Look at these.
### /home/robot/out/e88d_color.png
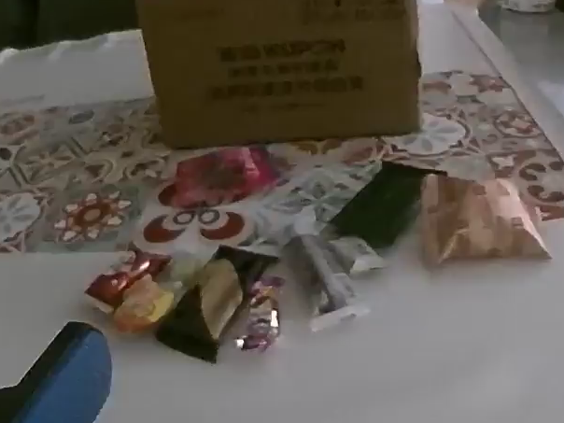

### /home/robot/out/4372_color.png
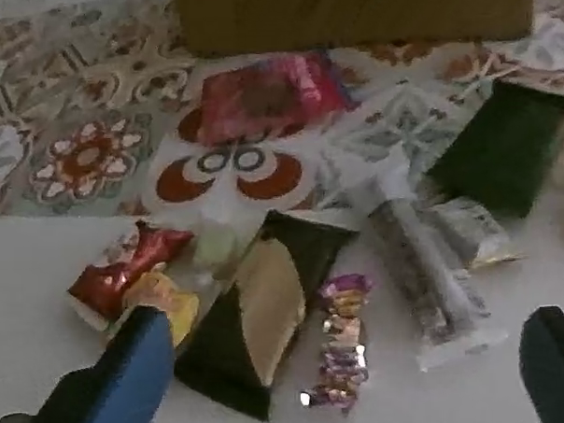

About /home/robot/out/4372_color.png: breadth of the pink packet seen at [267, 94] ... 4cm
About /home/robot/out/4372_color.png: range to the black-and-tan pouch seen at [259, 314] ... 20cm
